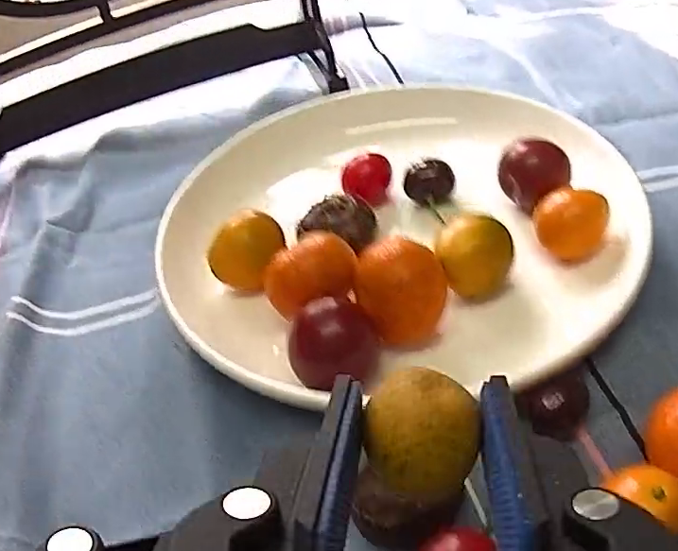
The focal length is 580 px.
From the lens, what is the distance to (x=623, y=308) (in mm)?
214

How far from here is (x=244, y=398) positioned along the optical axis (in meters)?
0.252

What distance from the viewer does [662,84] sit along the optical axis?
1.341ft

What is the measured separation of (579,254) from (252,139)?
21.3 cm

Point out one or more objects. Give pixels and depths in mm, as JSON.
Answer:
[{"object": "white plate", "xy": [577, 335], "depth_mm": 217}, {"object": "small yellow-green fruit", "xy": [421, 427], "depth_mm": 110}]

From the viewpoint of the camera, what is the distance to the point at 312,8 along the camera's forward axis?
1.489 ft

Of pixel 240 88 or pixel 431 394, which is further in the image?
pixel 240 88

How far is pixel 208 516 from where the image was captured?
0.256 feet

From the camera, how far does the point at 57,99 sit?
0.444 m

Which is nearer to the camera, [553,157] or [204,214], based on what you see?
[553,157]

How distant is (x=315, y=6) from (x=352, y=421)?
430 millimetres

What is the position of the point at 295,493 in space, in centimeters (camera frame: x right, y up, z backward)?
(-0.7, -3.4, -8.7)

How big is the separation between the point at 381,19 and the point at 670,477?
54.5 cm

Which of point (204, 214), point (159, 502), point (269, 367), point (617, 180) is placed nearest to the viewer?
point (159, 502)

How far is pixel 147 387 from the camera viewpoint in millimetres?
269

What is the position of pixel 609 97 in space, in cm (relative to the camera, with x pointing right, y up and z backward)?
(20.9, 14.0, -40.6)

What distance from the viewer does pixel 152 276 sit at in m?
0.334

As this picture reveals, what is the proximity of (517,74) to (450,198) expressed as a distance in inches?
7.74
